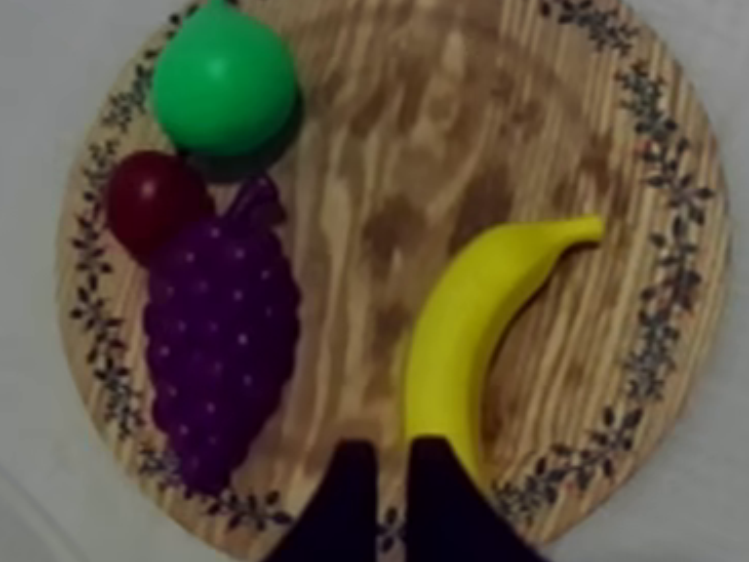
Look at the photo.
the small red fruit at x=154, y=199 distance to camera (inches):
14.2
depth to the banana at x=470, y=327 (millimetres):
324
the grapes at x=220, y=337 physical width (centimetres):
6.8
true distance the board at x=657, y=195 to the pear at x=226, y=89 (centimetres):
20.3
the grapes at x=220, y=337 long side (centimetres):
12.7
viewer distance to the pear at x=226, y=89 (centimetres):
35.5
